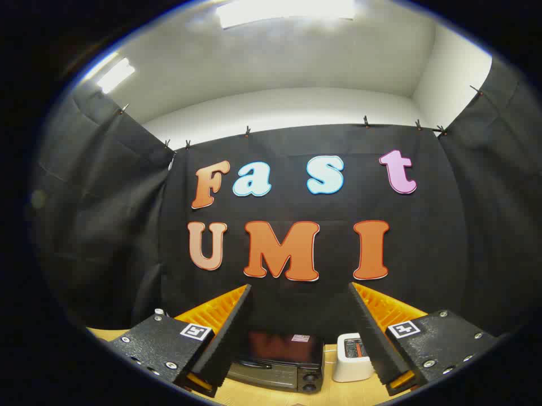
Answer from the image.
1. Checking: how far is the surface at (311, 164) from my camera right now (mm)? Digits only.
906
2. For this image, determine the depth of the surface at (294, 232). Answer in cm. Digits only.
78.7
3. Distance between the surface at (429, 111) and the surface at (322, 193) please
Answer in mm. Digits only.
2414
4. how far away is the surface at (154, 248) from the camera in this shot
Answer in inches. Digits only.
38.9
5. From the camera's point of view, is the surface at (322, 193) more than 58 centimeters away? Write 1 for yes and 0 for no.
1
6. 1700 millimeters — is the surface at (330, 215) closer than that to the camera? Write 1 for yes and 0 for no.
1
